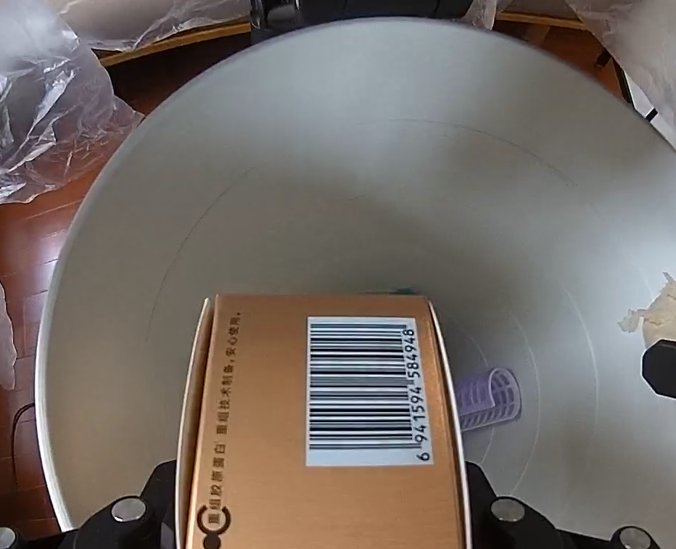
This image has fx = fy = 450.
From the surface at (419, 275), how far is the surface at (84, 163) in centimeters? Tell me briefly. Close to 47.3 centimeters.
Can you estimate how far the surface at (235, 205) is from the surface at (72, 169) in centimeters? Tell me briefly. Around 46.0 centimeters, point to point.
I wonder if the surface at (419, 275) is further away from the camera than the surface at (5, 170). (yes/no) no
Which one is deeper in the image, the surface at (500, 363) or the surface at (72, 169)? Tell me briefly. It's the surface at (72, 169).
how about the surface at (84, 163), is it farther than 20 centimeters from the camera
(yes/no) yes
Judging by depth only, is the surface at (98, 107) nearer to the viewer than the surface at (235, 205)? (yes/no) no
